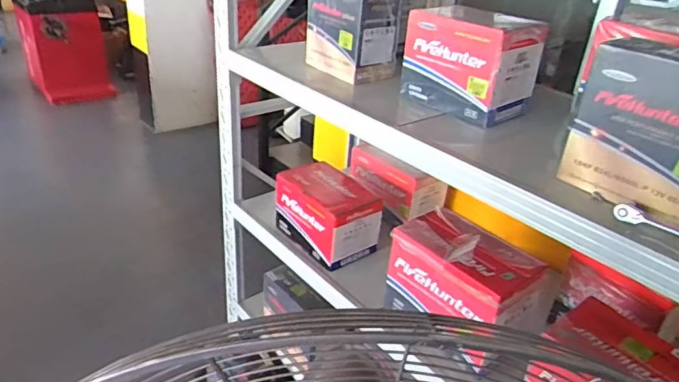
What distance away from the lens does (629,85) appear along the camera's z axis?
763 mm

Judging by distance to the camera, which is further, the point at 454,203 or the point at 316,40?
the point at 454,203

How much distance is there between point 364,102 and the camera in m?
1.267

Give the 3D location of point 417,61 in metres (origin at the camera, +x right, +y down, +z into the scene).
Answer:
(0.174, -0.292, 1.145)

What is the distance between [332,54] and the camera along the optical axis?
1.285m

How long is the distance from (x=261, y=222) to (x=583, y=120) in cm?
104.2

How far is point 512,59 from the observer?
104.3 cm

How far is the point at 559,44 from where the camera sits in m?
1.624

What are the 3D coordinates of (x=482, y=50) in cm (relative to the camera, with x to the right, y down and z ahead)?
(28.4, -27.9, 101.1)

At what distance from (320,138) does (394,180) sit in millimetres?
595

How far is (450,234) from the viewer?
120.3cm

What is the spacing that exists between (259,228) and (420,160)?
0.770m

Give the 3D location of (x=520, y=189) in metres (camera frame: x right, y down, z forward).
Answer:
(0.303, -0.003, 0.854)

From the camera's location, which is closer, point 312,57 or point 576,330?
point 576,330

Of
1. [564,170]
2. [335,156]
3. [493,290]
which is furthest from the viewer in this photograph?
[335,156]

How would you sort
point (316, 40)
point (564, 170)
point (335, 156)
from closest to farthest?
point (564, 170)
point (316, 40)
point (335, 156)

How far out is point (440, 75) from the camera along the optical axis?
111.2 centimetres

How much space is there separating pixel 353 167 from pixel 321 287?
44.7 cm

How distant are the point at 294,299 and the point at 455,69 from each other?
2.966 ft

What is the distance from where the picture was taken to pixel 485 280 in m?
1.067

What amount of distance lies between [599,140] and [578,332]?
14.31 inches

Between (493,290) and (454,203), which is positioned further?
(454,203)

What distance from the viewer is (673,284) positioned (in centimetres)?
69.6
